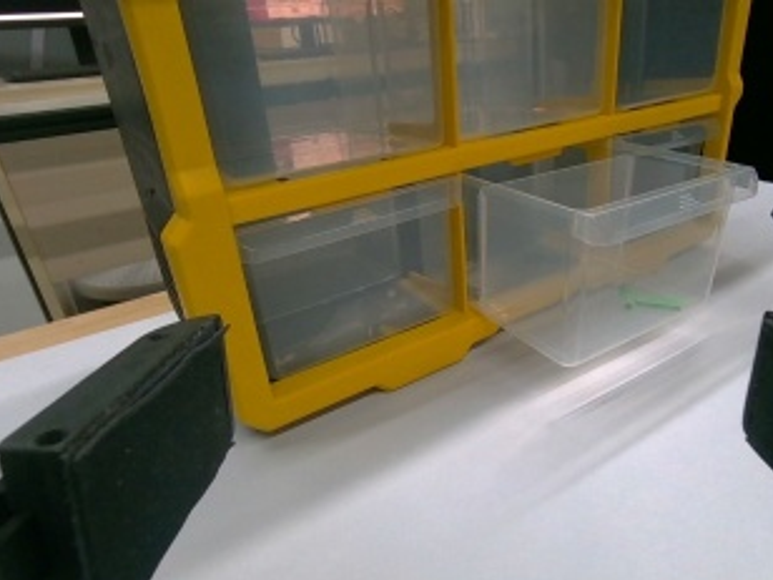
Q1. To pick up the drawer at (596,257), how wide is it across? Tell me briefly.
A1. Close to 135 millimeters.

Q2. Report the depth value at the drawer at (596,257). Tell me briefly.
A2. Approximately 241 millimeters.

